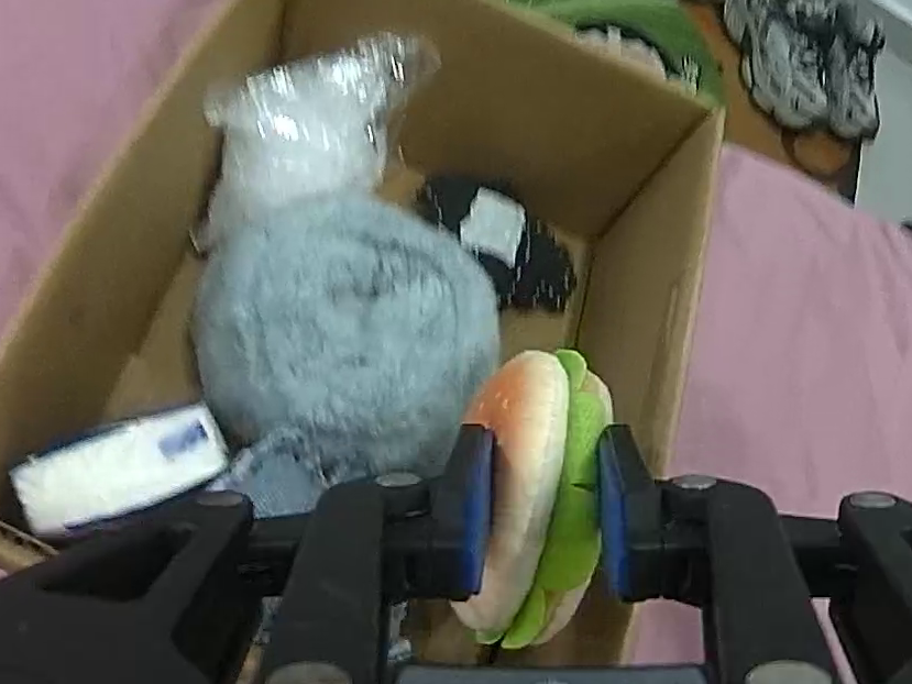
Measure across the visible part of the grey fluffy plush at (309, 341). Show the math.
Real size ≈ 8.3 cm
Endpoints: (196, 352), (497, 325)
Apparent size = √((497 - 196)² + (352 - 325)²) = 302 px
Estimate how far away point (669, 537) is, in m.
0.101
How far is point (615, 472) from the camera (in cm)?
12.2
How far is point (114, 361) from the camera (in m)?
0.215
